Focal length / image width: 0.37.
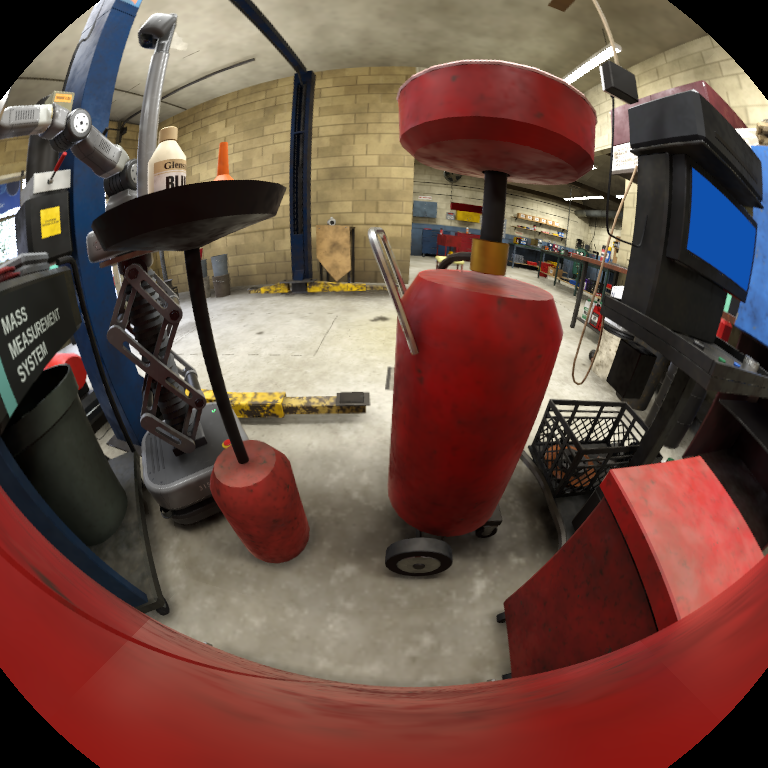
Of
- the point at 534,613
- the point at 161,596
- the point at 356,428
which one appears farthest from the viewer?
the point at 356,428

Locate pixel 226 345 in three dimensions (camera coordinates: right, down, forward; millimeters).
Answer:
(-1419, -347, 2311)

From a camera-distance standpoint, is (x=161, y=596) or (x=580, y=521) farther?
(x=580, y=521)

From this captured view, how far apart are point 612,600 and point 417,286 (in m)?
0.651

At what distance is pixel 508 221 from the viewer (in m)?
8.442

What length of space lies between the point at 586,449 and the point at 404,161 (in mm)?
4637

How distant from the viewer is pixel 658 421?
612mm

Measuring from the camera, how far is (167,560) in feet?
2.273

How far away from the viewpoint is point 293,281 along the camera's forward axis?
3720 millimetres

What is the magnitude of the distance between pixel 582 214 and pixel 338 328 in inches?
414.70

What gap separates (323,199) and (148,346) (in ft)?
14.327

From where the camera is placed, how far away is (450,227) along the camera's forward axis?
346.85 inches

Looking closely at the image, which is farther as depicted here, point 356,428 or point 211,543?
point 356,428

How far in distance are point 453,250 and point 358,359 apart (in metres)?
8.861

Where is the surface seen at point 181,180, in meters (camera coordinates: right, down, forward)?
(-0.291, -0.293, 0.266)

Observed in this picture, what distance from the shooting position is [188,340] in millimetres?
2444

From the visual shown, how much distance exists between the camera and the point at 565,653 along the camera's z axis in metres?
0.275

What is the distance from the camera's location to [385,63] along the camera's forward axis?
98.18 inches

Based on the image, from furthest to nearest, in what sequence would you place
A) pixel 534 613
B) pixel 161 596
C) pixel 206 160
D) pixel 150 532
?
pixel 206 160
pixel 150 532
pixel 161 596
pixel 534 613

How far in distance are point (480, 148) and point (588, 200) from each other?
10.581 m

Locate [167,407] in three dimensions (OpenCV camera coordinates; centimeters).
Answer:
(-73.1, 7.9, 77.9)

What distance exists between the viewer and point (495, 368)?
1.538 feet

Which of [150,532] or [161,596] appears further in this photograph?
[150,532]
